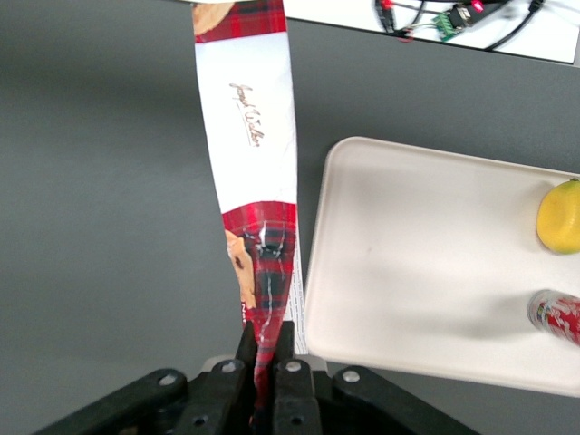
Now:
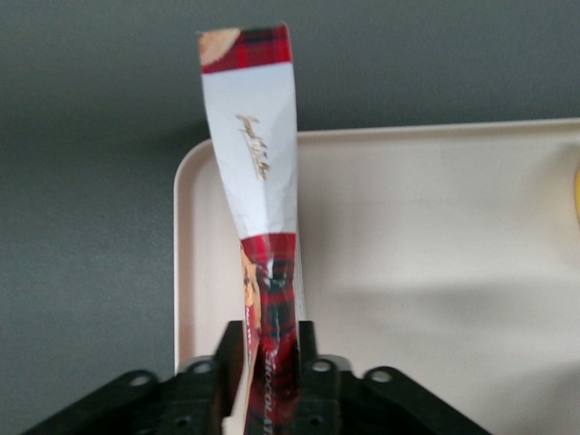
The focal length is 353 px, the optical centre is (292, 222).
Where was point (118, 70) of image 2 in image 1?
[297, 78]
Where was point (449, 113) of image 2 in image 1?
[483, 150]
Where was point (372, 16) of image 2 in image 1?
[455, 79]
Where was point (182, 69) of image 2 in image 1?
[336, 86]
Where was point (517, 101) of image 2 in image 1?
[523, 151]
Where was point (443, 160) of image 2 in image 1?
[473, 177]
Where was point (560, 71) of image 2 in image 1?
[552, 139]
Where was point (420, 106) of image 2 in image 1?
[468, 142]
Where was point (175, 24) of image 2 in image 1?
[336, 56]
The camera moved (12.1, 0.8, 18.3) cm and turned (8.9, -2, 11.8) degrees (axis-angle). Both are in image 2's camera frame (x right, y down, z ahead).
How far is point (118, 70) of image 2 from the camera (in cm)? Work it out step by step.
Match in image 1: (297, 78)
Lens distortion: small
Corrected for the turn = (297, 78) rotated by (-8.9, 2, -11.8) degrees = (286, 139)
Parallax in x = 286 - 118 = 168 px
Pixels from centre = 286 - 292 = -6 px
Depth = (focal length * move right - pixels from centre * move ahead) / parallax = (353 * 12.1 - (-6) * 18.3) / 168 = (4271.3 - (-109.8)) / 168 = 4381.1 / 168 = 26.1 cm
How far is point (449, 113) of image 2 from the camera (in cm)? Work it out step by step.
Match in image 1: (483, 150)
Lens distortion: small
Corrected for the turn = (483, 150) rotated by (-8.9, 2, -11.8) degrees = (480, 166)
Parallax in y = 166 - 113 = 53 px
Pixels from centre = 166 - 222 = -56 px
Depth = (focal length * move down - pixels from centre * move ahead) / parallax = (353 * 0.8 - (-56) * 18.3) / 53 = (282.4 - (-1024.8)) / 53 = 1307.2 / 53 = 24.7 cm
